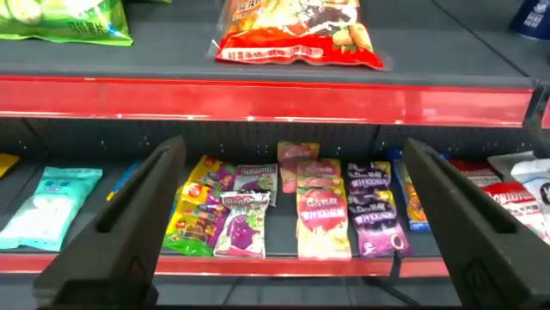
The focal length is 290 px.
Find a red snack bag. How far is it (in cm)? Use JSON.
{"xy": [296, 39], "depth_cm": 29.1}
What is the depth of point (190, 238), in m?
0.58
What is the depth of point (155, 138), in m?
0.71
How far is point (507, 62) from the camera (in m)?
0.33
